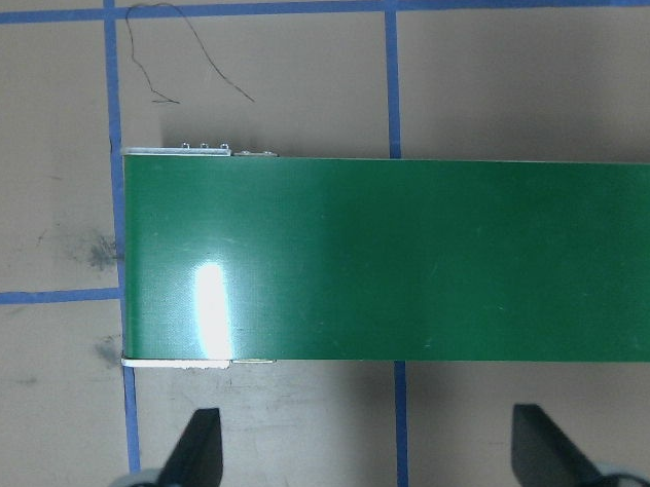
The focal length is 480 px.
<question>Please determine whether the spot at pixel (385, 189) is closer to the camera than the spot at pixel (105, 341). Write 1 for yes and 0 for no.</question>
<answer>1</answer>
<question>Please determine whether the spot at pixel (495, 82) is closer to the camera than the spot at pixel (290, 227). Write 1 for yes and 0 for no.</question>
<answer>0</answer>
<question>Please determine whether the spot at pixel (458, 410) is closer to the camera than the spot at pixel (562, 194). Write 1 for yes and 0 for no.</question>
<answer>0</answer>
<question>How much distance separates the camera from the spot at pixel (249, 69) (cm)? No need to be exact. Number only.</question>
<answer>41</answer>
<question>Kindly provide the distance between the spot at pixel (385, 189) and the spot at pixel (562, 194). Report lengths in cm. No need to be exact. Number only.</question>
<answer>14</answer>
